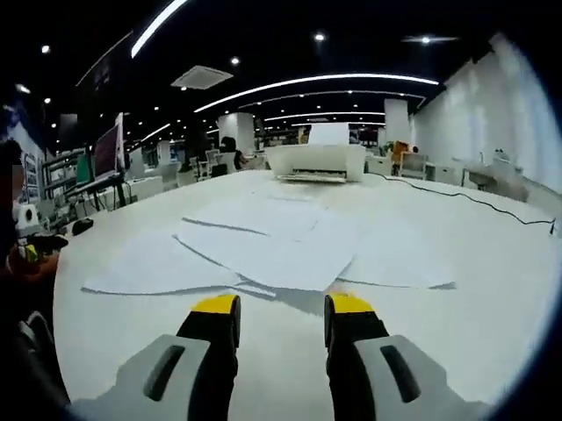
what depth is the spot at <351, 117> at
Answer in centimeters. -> 506 centimeters
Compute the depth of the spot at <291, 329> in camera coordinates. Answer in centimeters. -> 13 centimeters
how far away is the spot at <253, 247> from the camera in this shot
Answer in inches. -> 10 inches
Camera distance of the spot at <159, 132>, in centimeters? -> 458 centimeters
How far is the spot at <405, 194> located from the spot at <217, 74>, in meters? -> 3.58 meters
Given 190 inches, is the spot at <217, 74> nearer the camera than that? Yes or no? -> yes
